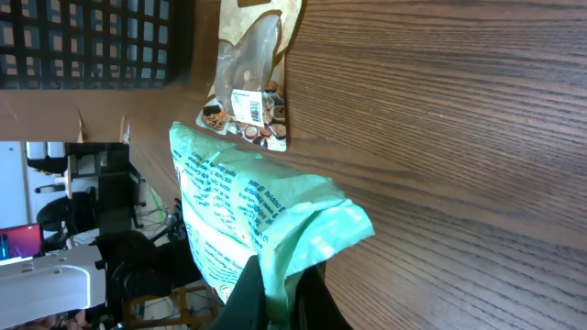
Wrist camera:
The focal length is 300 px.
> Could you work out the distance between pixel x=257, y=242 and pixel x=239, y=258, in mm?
That's roughly 35 millimetres.
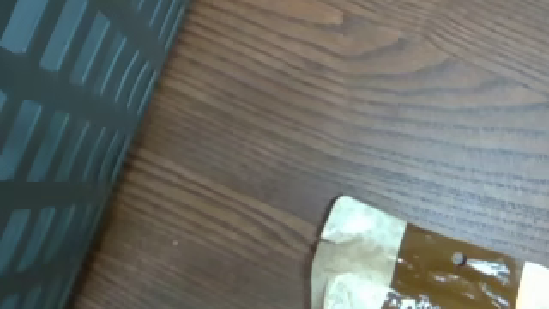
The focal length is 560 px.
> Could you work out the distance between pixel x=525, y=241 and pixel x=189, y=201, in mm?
That's roughly 197 millimetres.
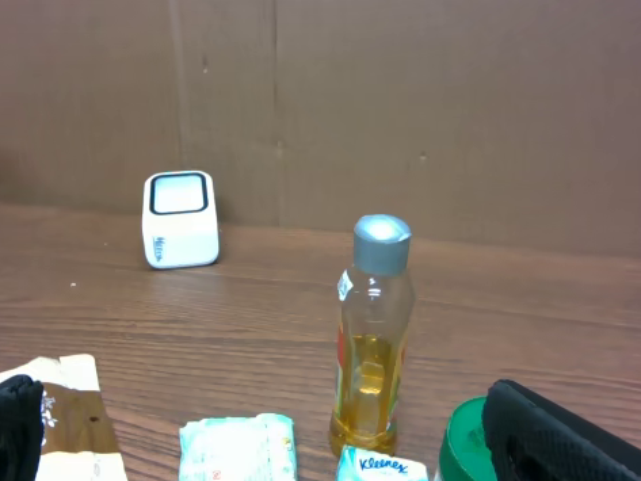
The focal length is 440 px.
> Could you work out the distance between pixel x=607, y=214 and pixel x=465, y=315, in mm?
That's roughly 250 millimetres.
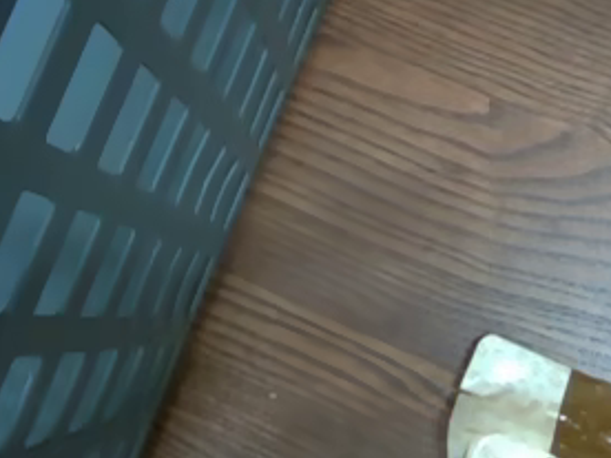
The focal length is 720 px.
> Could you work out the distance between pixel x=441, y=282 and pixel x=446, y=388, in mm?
That's roughly 48 millimetres.
